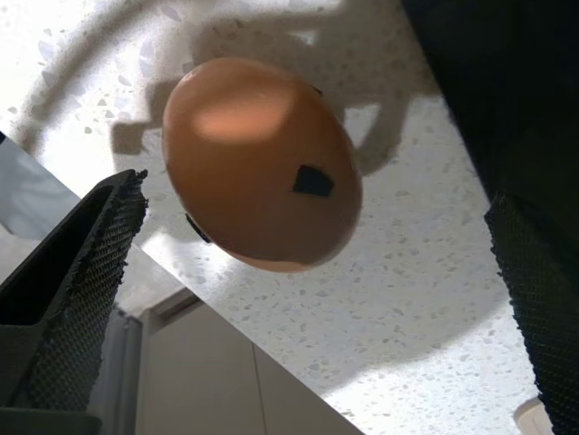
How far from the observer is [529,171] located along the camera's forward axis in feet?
0.50

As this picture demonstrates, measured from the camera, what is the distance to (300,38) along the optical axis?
121 millimetres

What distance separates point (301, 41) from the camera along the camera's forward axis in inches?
4.78

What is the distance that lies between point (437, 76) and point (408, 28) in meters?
0.01

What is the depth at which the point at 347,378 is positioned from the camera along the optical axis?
0.23 meters

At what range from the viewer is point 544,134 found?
145 millimetres

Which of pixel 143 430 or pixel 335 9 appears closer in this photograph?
pixel 335 9

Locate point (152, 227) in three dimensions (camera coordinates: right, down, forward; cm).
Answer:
(-4.4, 0.3, 15.2)

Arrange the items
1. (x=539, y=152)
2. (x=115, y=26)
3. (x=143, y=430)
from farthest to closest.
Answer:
(x=143, y=430), (x=539, y=152), (x=115, y=26)

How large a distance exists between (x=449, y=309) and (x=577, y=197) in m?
0.07

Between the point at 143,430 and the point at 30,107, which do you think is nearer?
the point at 30,107

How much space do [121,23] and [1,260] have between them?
1226mm

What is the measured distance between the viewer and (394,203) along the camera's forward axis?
16.2cm

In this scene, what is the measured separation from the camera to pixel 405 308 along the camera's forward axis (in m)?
0.20

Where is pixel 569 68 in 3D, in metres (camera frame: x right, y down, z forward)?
(0.076, -0.040, 0.132)

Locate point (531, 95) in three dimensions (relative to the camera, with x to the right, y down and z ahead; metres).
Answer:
(0.067, -0.034, 0.136)

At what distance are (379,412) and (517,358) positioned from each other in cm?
7.3

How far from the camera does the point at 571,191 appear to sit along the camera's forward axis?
16.1 cm

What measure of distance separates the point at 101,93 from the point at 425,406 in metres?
0.22

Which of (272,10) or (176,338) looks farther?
(176,338)

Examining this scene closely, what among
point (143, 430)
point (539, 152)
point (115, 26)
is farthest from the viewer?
point (143, 430)

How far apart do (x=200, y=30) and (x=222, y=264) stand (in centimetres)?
8.0

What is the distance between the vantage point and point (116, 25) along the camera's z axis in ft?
0.37
